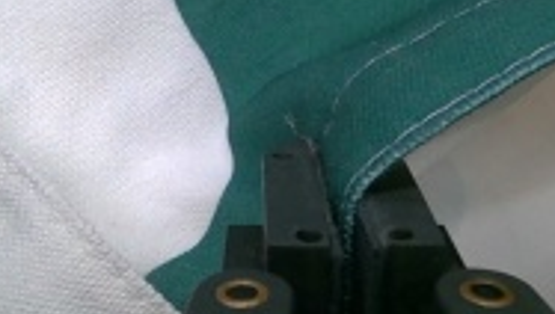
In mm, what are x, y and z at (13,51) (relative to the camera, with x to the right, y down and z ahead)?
(-67, -27, 160)

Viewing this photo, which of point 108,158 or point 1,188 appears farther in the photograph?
point 108,158

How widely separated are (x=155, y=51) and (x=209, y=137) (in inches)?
1.15

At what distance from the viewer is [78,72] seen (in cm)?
16.0

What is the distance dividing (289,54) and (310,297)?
0.253 ft

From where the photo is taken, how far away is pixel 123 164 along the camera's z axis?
148 mm

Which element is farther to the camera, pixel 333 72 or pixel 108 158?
pixel 108 158

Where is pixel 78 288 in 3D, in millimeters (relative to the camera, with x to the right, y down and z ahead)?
(-27, 18, 85)

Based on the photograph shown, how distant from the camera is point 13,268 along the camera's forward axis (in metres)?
0.089

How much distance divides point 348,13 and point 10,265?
3.58 inches

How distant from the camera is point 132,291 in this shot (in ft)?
0.274

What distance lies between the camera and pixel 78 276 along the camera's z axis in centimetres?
8.6

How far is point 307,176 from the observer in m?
0.097

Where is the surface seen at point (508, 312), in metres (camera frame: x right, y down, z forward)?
(0.025, 0.017, 0.069)

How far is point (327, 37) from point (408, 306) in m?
0.078

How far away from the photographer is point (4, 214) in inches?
3.61

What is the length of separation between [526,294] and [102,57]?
12.2cm

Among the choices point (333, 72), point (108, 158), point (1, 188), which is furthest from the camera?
point (108, 158)

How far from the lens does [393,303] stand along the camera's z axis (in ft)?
0.266

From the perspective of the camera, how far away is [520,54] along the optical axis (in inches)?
3.87

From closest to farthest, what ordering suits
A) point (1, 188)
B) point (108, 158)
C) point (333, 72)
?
point (1, 188) < point (333, 72) < point (108, 158)

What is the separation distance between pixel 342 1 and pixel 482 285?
0.090 metres

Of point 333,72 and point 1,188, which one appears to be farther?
point 333,72
